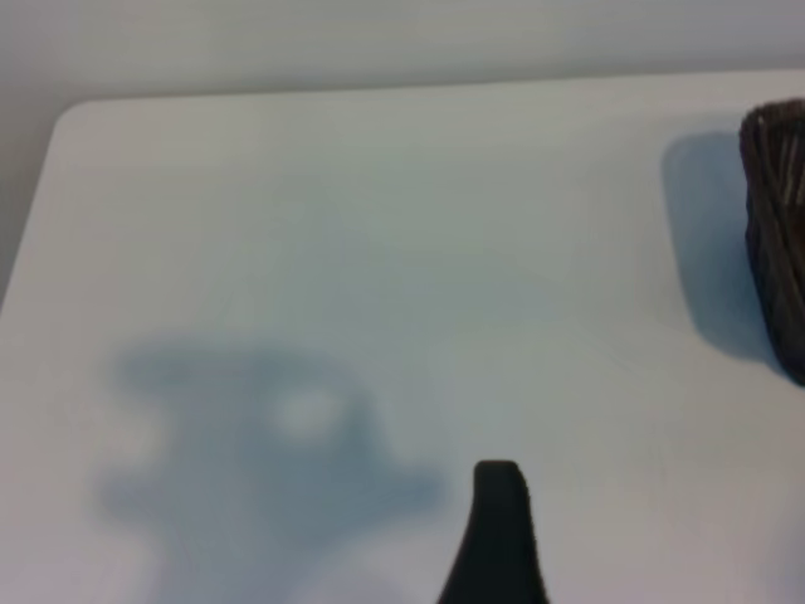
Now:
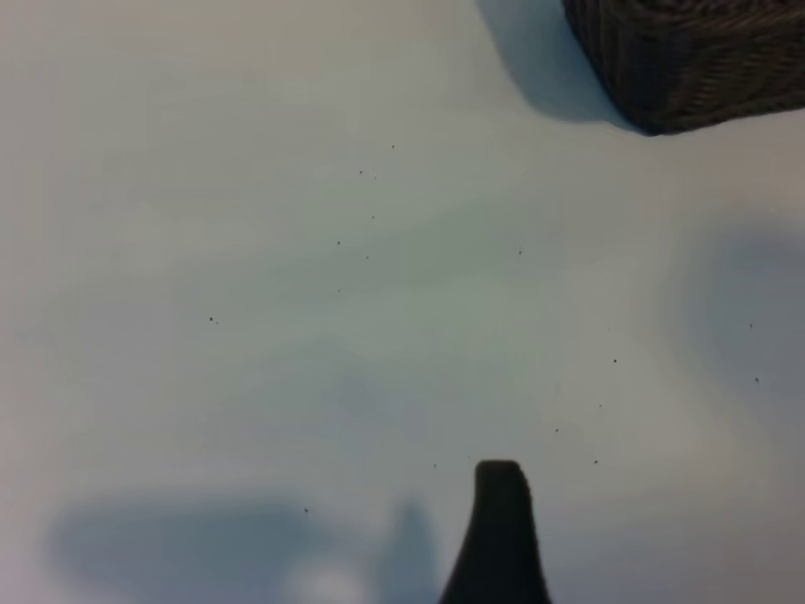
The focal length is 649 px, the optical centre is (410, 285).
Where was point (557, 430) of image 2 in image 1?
out of view
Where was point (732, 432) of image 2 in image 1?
out of view
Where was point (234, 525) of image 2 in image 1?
out of view
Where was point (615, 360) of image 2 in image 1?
out of view
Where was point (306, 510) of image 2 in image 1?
out of view
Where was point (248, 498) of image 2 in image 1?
out of view
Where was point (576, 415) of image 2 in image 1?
out of view
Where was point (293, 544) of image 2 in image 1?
out of view
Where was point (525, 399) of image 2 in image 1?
out of view
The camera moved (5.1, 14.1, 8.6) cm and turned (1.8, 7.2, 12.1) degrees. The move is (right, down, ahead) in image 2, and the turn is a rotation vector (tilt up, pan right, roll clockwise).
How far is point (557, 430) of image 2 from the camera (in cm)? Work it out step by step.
Same point in image 1: out of view, so can't triangulate
Estimated depth ≈ 25.1 cm
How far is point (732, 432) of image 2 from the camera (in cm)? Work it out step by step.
Same point in image 1: out of view, so can't triangulate
Estimated depth ≈ 25.1 cm
